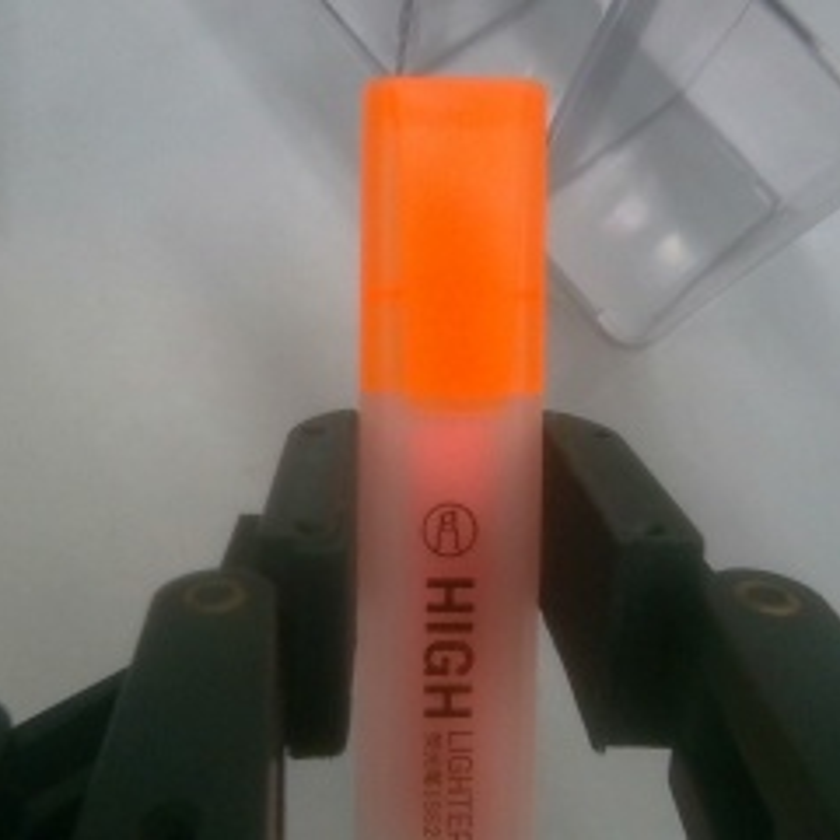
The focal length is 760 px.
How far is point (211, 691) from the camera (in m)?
0.055
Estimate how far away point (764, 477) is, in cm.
17.0
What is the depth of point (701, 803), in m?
0.065
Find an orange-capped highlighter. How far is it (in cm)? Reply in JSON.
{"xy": [456, 131], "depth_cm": 7.6}
